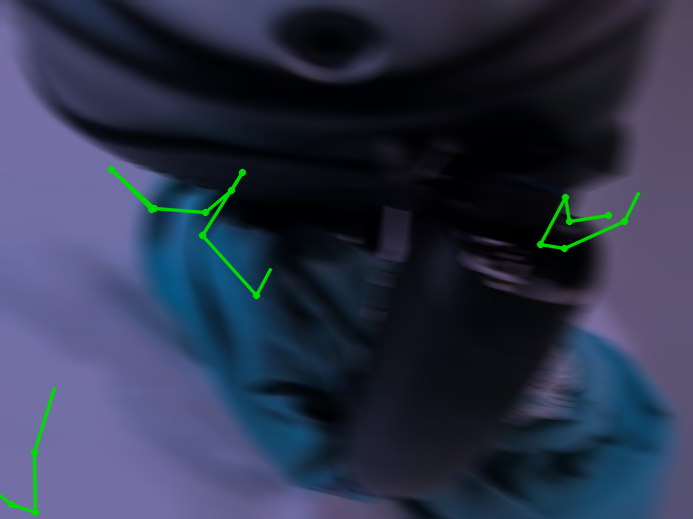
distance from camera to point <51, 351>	0.11 m.
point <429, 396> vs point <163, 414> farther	Point <163, 414>.
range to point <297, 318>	0.09 m.
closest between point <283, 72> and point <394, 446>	Point <283, 72>.
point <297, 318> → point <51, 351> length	0.09 m.
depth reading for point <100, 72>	0.04 m.
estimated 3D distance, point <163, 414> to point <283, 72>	0.12 m.
